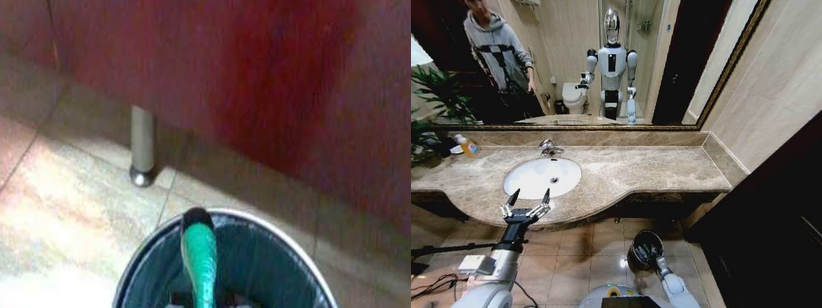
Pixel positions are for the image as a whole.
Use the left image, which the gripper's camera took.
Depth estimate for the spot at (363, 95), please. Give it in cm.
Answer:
44.8 cm
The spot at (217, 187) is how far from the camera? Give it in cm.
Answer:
76.0 cm
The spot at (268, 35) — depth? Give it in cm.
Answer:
44.0 cm
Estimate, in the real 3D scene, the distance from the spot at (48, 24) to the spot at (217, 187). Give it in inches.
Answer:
15.8 in
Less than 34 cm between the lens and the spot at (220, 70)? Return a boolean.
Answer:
False
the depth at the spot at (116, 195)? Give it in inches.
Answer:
28.0 in
